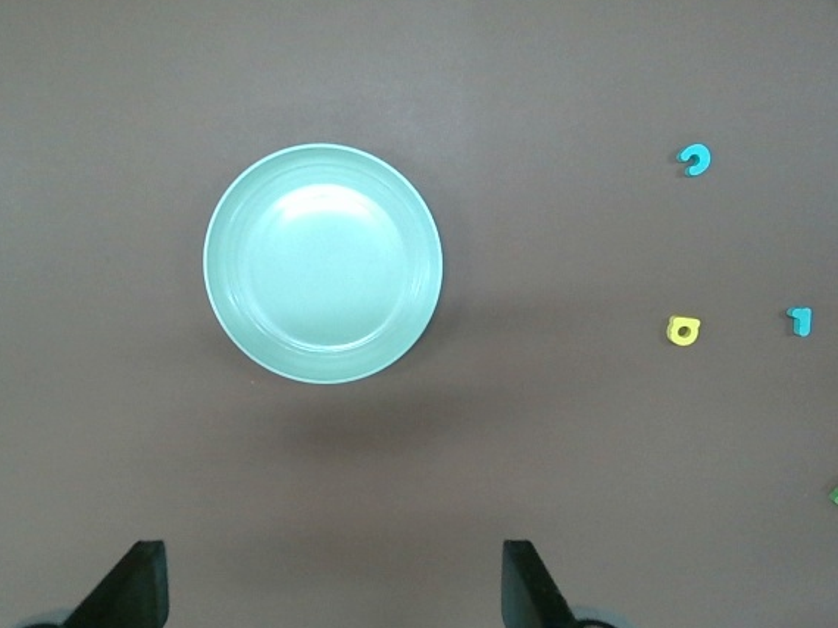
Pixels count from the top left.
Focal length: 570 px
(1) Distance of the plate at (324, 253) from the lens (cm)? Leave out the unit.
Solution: 48.8
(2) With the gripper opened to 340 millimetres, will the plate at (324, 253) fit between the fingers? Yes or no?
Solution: yes
